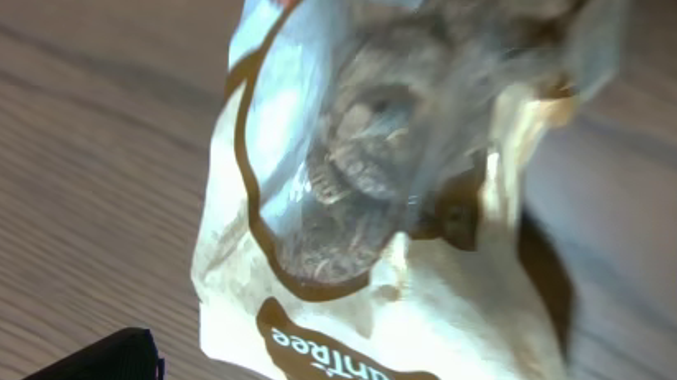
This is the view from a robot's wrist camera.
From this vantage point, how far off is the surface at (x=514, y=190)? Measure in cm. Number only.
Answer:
17.6
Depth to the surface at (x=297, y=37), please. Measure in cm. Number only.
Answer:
17.2
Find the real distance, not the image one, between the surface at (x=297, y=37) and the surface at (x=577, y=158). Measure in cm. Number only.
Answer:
10.3
